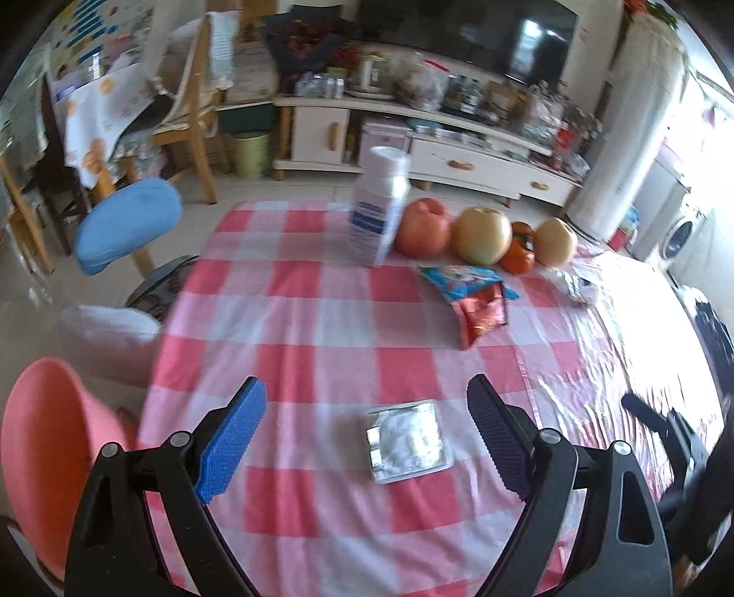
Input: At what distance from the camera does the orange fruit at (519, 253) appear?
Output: 34.5 centimeters
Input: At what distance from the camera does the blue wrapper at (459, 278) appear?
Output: 29.0 centimeters
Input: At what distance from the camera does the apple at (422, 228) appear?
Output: 31.5 centimeters
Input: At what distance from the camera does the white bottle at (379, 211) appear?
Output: 27.4 centimeters
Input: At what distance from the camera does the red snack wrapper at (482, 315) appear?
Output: 27.2 centimeters
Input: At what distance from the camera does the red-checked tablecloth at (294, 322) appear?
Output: 26.9 centimeters
